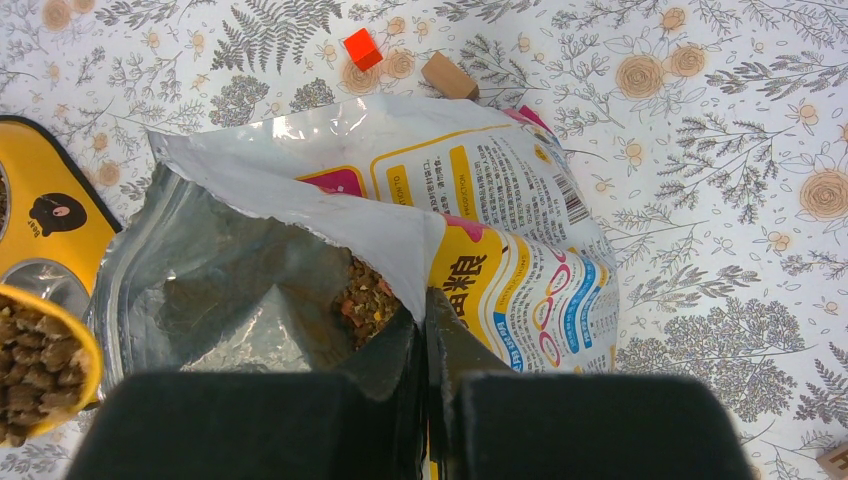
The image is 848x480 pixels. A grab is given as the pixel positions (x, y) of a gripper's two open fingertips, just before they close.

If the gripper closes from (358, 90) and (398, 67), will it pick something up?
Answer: No

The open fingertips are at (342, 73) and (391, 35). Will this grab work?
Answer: Yes

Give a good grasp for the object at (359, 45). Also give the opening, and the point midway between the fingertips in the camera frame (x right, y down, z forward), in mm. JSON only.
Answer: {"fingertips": [[346, 67], [385, 40]], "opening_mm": 47, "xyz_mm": [-61, -189, 426]}

